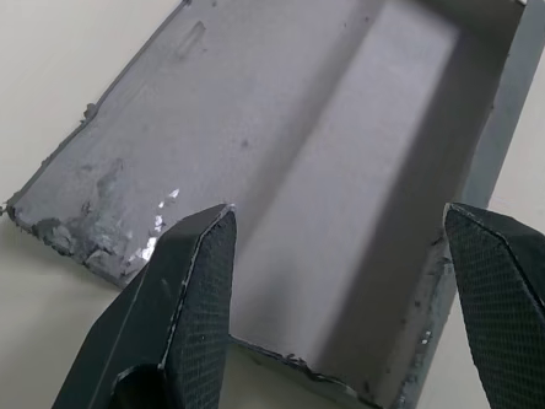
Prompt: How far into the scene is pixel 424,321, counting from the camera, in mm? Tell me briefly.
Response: Pixel 424,321 is at a depth of 113mm.

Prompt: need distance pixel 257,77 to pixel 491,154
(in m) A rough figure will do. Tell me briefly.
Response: The distance from pixel 257,77 to pixel 491,154 is 0.08m.

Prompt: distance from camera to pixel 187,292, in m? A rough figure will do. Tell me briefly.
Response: Seen from the camera, pixel 187,292 lies at a depth of 0.07m.

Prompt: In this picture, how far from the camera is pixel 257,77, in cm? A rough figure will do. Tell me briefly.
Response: Pixel 257,77 lies at roughly 17cm from the camera.

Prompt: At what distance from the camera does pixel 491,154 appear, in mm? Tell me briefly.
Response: The camera is separated from pixel 491,154 by 141mm.

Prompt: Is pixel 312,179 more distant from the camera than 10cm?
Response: Yes

